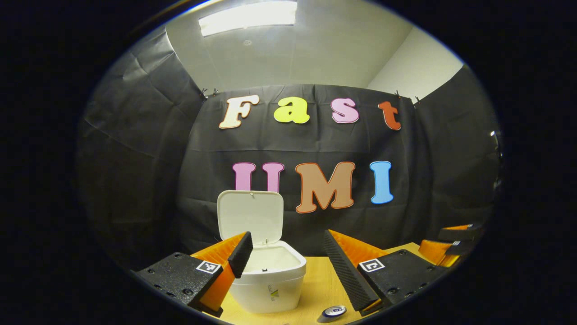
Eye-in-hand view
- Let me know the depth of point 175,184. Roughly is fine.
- Close to 701mm.
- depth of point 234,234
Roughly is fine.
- That's 355mm.
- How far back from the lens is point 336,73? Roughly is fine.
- Roughly 1581mm.
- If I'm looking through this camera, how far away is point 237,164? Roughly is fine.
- About 815mm.
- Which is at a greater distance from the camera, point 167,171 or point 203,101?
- Point 203,101, it's more distant.
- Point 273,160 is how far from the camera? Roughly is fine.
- It's roughly 797mm from the lens.
